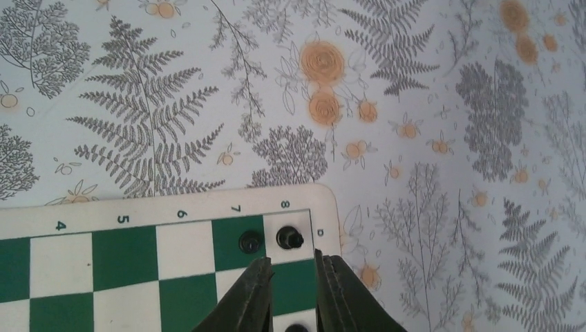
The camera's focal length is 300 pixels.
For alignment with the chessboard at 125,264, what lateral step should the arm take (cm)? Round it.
12 centimeters to the left.
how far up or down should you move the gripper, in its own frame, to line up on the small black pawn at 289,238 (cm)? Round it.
6 centimeters down.
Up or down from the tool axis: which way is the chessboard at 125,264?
Down.
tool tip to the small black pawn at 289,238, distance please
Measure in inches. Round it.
5 inches.
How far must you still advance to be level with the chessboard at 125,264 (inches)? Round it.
3 inches.
